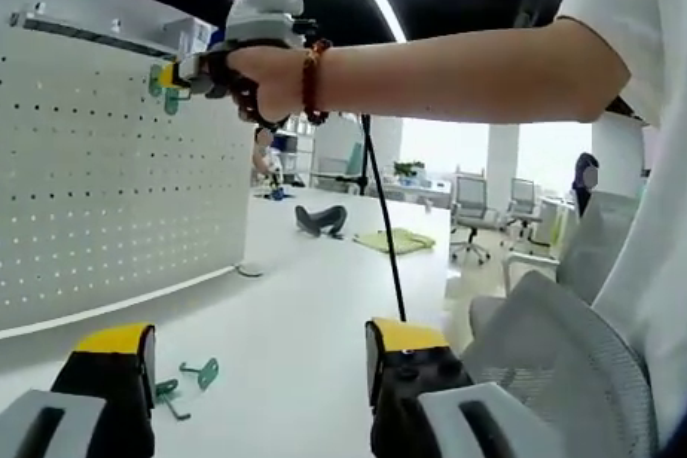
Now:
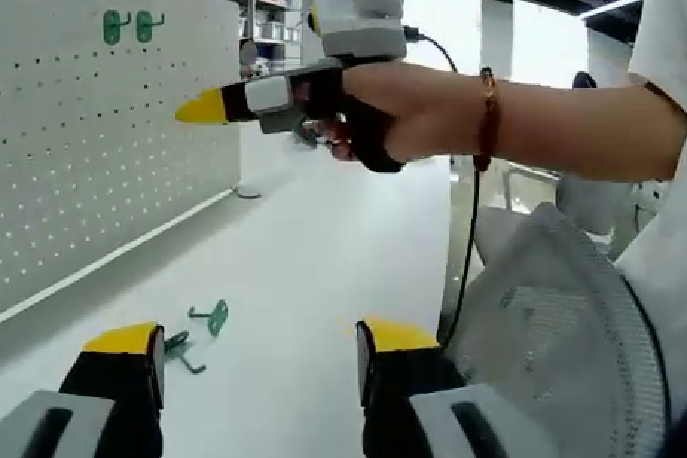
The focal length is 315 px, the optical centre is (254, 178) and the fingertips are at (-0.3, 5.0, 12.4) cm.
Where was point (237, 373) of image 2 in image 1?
[225, 427]
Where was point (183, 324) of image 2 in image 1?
[173, 374]
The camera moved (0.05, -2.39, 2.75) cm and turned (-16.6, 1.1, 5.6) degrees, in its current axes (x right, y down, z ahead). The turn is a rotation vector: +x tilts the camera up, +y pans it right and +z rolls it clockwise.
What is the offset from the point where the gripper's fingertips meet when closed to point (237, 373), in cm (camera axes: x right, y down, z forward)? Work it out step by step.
In image 1: (225, 427)
Lens distortion: too large to triangulate
Depth ≈ 25.3 cm
Right of the camera ≈ -1.6 cm
Down from the camera ≈ 18.3 cm
Offset = (right, down, depth) − fingertips = (-1.6, 18.3, 25.3) − (-0.3, 5.0, 12.4) = (-1.3, 13.3, 12.9) cm
Would the fingertips close on that exact spot? no
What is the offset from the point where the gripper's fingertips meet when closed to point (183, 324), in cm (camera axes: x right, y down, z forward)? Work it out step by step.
In image 1: (173, 374)
Lens distortion: too large to triangulate
Depth ≈ 31.1 cm
Right of the camera ≈ -7.8 cm
Down from the camera ≈ 15.9 cm
Offset = (right, down, depth) − fingertips = (-7.8, 15.9, 31.1) − (-0.3, 5.0, 12.4) = (-7.5, 10.9, 18.7) cm
Would the fingertips close on that exact spot? no
